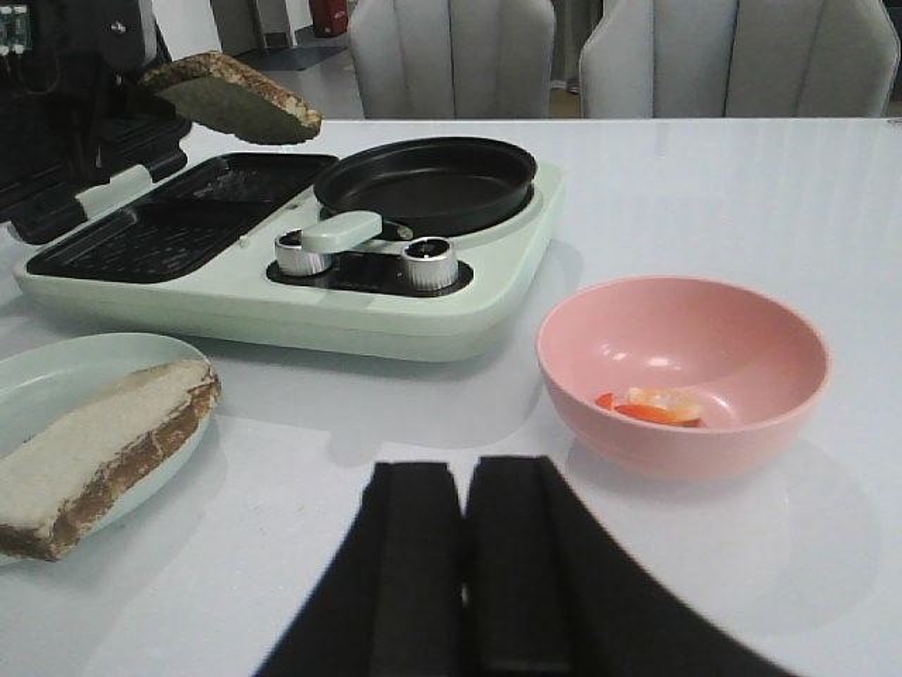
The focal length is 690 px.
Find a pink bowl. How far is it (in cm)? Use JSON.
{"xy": [715, 342], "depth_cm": 37.8}
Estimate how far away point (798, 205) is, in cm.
59.5
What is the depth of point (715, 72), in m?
1.199
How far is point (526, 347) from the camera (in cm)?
44.6
